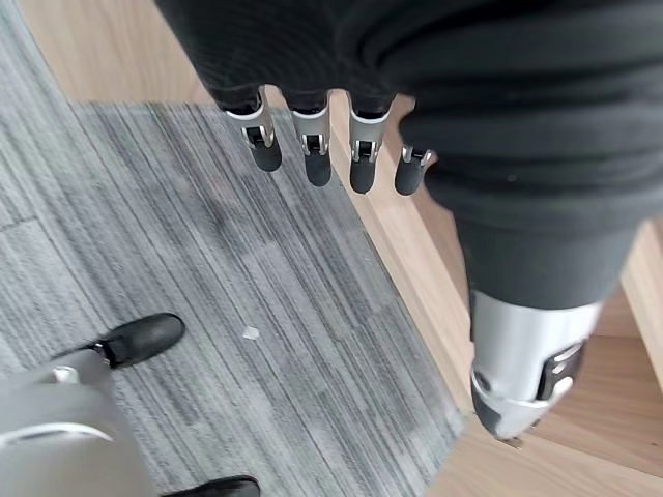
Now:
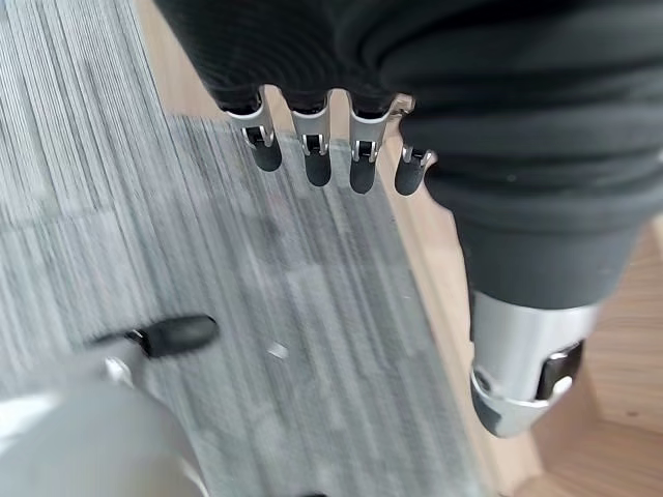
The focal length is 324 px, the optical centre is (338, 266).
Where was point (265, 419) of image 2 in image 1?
[251, 398]
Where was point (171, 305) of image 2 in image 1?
[126, 309]
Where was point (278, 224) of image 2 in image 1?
[223, 206]
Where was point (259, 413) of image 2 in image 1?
[243, 394]
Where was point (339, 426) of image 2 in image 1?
[323, 388]
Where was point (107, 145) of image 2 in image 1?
[11, 148]
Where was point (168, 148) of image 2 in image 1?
[82, 141]
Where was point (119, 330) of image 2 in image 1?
[75, 344]
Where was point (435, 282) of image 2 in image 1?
[390, 238]
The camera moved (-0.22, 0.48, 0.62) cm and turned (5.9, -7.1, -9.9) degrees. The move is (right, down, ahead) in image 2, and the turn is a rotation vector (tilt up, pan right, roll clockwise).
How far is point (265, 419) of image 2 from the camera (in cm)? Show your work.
In image 1: (251, 398)
Lens distortion: small
Corrected for the turn = (251, 398) rotated by (-5.9, 7.1, 9.9) degrees = (265, 420)
Shift in y = 420 − 419 = 1 px, too small to triangulate
Depth by eye ≈ 57.3 cm
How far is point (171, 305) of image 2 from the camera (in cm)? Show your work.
In image 1: (126, 309)
Lens distortion: small
Corrected for the turn = (126, 309) rotated by (-5.9, 7.1, 9.9) degrees = (170, 307)
Shift in y = 307 − 305 = 2 px, too small to triangulate
Depth by eye ≈ 54.5 cm
